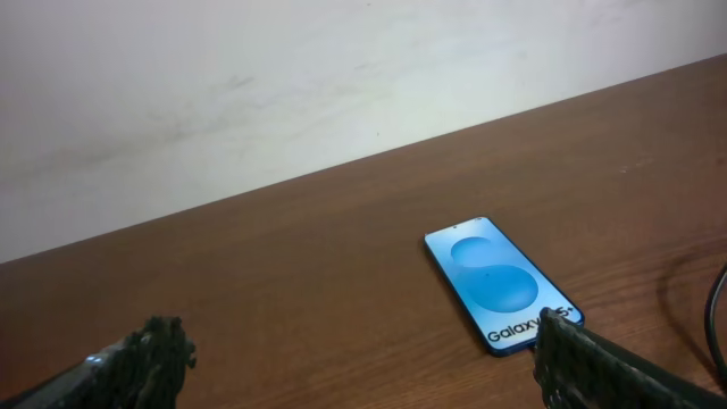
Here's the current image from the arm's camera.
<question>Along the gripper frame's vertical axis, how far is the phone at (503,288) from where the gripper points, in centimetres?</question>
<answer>down by 12.7</answer>
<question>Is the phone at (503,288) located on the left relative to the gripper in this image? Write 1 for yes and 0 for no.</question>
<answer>0</answer>
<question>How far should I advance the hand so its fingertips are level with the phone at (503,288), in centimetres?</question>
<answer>17.7</answer>
